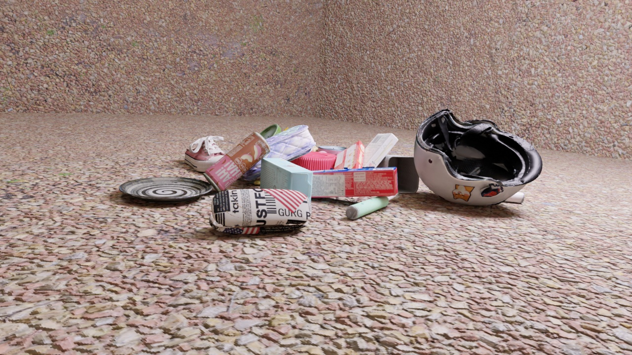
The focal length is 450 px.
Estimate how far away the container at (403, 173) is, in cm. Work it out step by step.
Edges: (377, 167), (415, 167)
Actual span ≈ 9.4 cm
Span in pixels = 415 - 377 = 38 px
Distance = focal length · actual span / span in pixels = 450 · 9.4 / 38 = 111.3 cm
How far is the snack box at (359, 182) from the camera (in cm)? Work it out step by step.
Edges: (312, 183), (397, 181)
Actual span ≈ 18.1 cm
Span in pixels = √((397 - 312)² + (183 - 181)²) = 85 px
Distance = focal length · actual span / span in pixels = 450 · 18.1 / 85 = 95.8 cm
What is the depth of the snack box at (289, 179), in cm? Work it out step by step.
Edges: (261, 170), (312, 185)
Actual span ≈ 11.2 cm
Span in pixels = √((312 - 261)² + (185 - 170)²) = 53 px
Distance = focal length · actual span / span in pixels = 450 · 11.2 / 53 = 95.1 cm
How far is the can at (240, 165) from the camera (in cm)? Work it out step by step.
Edges: (210, 183), (265, 139)
Actual span ≈ 15.1 cm
Span in pixels = √((265 - 210)² + (183 - 139)²) = 70 px
Distance = focal length · actual span / span in pixels = 450 · 15.1 / 70 = 97.1 cm
